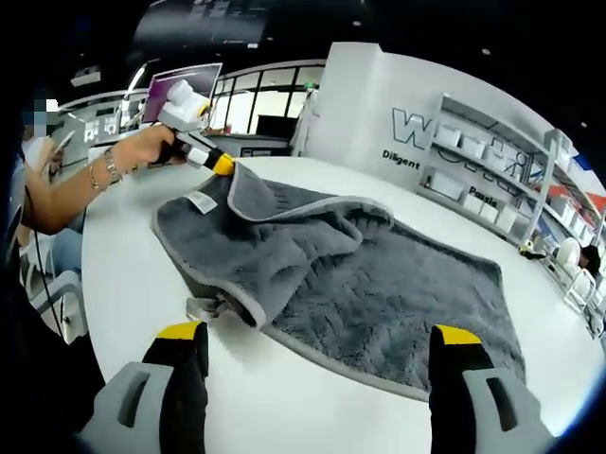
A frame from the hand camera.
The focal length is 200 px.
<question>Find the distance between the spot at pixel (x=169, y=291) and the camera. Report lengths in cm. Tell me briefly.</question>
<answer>About 14.3 centimeters.</answer>
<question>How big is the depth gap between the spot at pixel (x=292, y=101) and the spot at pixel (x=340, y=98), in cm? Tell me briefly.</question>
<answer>Close to 103.6 centimeters.</answer>
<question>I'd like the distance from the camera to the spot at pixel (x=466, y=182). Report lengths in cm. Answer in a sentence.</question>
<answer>It's 199.4 centimeters away.</answer>
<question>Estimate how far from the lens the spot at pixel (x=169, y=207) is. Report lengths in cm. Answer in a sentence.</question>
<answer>The depth is 23.9 centimeters.</answer>
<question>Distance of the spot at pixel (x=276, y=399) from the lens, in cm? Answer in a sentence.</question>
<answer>The spot at pixel (x=276, y=399) sits about 9.3 centimeters away.</answer>
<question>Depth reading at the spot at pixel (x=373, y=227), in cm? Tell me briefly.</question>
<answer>Around 30.2 centimeters.</answer>
